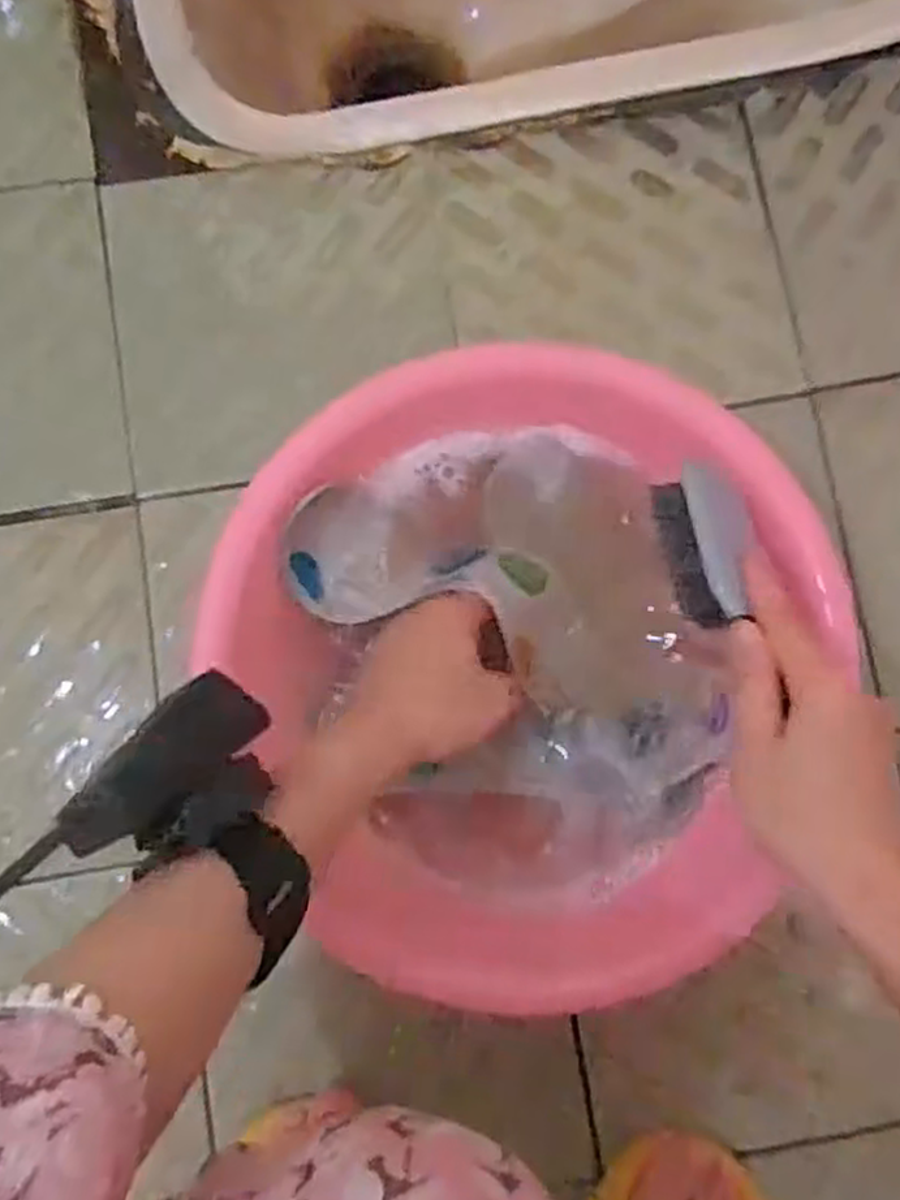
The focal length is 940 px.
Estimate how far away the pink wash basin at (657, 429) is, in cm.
48.1
